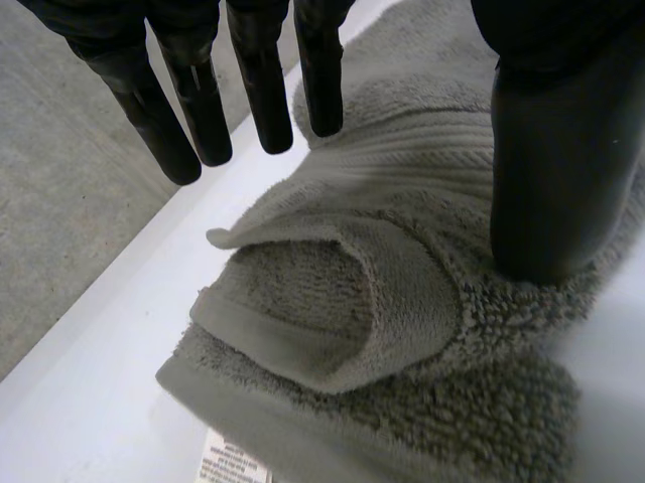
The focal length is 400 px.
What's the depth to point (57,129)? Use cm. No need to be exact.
Roughly 53 centimeters from the viewpoint.
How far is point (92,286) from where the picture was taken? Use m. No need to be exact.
Point (92,286) sits about 0.55 meters away.
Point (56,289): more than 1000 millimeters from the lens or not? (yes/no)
No
